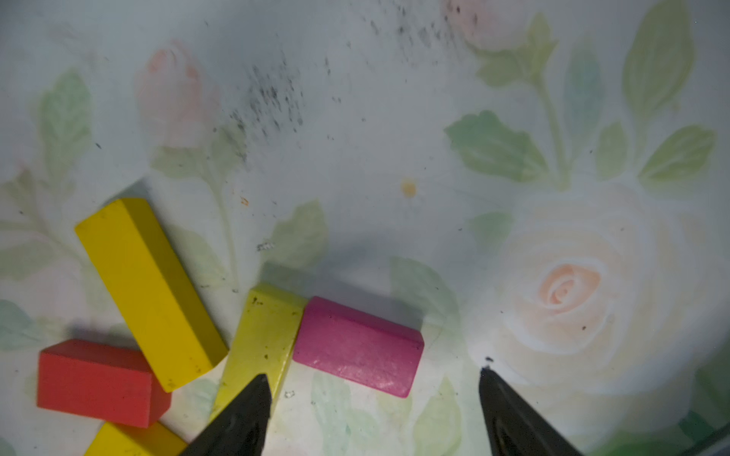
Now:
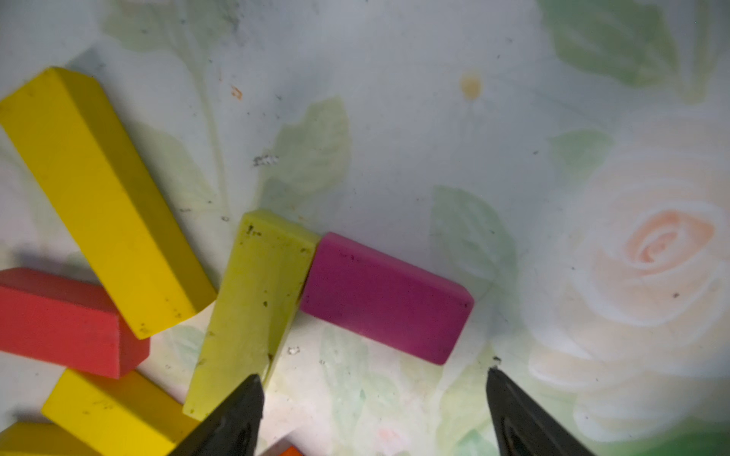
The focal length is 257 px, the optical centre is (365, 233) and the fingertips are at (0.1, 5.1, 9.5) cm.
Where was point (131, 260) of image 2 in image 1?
[165, 328]
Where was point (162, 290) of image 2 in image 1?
[187, 350]
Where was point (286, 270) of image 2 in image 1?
[281, 329]
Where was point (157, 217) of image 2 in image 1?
[185, 294]
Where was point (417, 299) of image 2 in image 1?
[382, 344]
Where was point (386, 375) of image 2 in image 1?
[366, 410]
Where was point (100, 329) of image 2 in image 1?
[135, 386]
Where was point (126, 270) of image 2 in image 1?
[160, 336]
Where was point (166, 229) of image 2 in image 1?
[191, 303]
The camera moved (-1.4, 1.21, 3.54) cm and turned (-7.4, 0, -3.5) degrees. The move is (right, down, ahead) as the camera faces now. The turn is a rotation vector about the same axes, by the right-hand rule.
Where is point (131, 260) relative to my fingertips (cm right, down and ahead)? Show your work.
Match in image 1: (165, 328)
Lens distortion: small
Corrected for the turn = (165, 328) rotated by (7.4, 0, 3.5) degrees = (168, 280)
Disparity in x = 168 - 131 = 37 px
Pixels from centre = 168 - 365 = -197 px
Depth = (focal length × move right - pixels from centre × move ahead) / disparity = (257 × (-1.4) - (-197) × 3.54) / 37 = (-359.8 - (-697.38)) / 37 = 337.58 / 37 = 9.1 cm
Right of the camera = (x - centre x) × depth / focal length = (131 - 365) × 9.1 / 257 = -8.3 cm
Down from the camera = (y - centre y) × depth / focal length = (260 - 233) × 9.1 / 257 = 1.0 cm
From the fingertips = (right, down, depth) - fingertips = (-8.3, 1.0, 9.1) - (0.1, 5.1, 9.5) = (-8.4, -4.1, -0.4) cm
Is that point where the fingertips would close? no
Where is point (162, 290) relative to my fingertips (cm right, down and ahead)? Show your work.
Match in image 1: (187, 350)
Lens distortion: small
Corrected for the turn = (187, 350) rotated by (7.4, 0, 3.5) degrees = (190, 302)
Disparity in x = 190 - 162 = 28 px
Pixels from centre = 190 - 365 = -175 px
Depth = (focal length × move right - pixels from centre × move ahead) / disparity = (257 × (-1.4) - (-175) × 3.54) / 28 = (-359.8 - (-619.5)) / 28 = 259.7 / 28 = 9.3 cm
Right of the camera ≈ -7.4 cm
Down from the camera ≈ 1.9 cm
From the fingertips = (right, down, depth) - fingertips = (-7.4, 1.9, 9.3) - (0.1, 5.1, 9.5) = (-7.5, -3.2, -0.2) cm
Is that point where the fingertips would close? no
